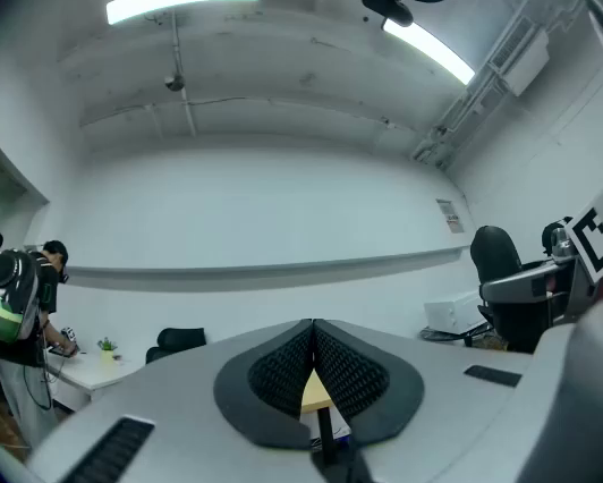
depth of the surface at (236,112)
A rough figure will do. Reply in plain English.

Roughly 162 centimeters.

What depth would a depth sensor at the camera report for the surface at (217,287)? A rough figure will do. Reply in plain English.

It's about 127 centimeters away.

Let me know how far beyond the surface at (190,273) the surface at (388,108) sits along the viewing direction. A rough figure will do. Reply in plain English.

by 48 centimeters

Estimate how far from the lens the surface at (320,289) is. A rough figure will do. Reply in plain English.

Approximately 141 centimeters.

